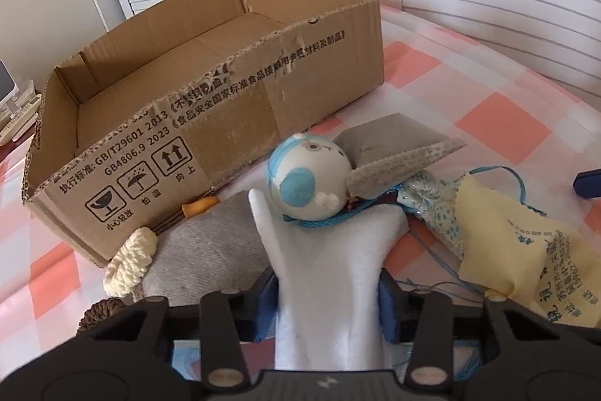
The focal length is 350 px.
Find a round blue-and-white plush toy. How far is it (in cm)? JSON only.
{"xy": [309, 170], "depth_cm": 16.5}
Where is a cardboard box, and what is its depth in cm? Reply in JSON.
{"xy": [185, 94], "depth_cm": 16.6}
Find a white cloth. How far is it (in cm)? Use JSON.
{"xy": [327, 268], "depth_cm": 14.3}
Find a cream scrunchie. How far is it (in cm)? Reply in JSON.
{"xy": [134, 258], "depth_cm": 16.9}
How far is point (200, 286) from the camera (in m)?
0.160
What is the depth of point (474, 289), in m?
0.158
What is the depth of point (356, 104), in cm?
25.7
